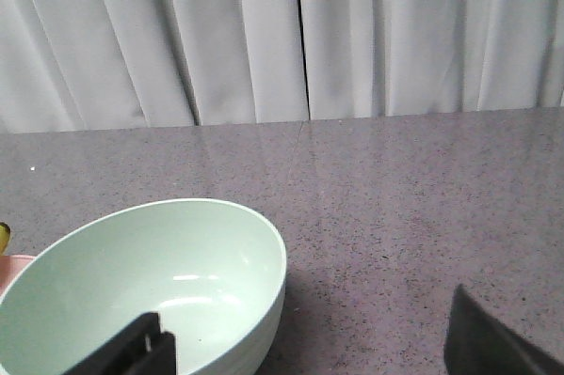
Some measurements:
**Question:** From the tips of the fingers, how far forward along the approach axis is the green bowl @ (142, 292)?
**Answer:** 26.3 centimeters

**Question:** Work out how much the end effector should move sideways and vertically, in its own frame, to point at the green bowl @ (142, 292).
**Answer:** 14.3 centimeters left, 13.8 centimeters down

